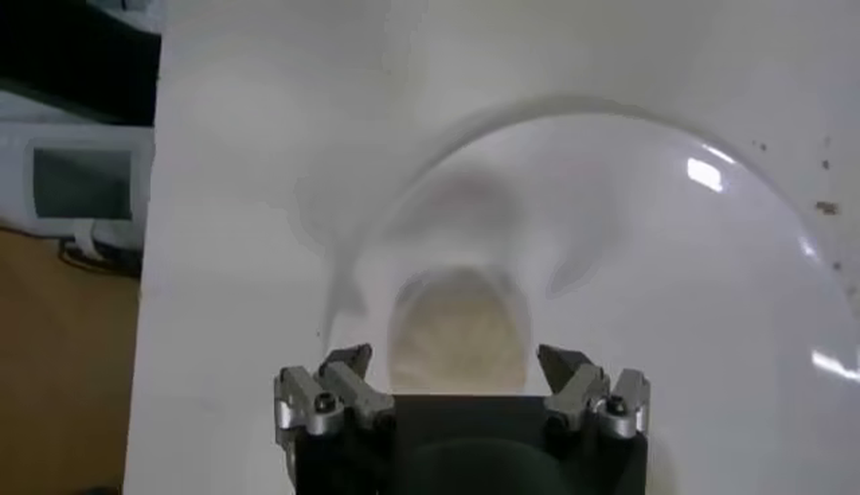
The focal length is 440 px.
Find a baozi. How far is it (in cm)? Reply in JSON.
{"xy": [454, 336], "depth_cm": 27.5}
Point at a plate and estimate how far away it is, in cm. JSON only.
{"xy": [672, 271], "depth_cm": 28.1}
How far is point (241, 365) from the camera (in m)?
0.275
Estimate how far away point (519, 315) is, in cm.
27.8
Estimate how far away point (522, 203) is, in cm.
27.5
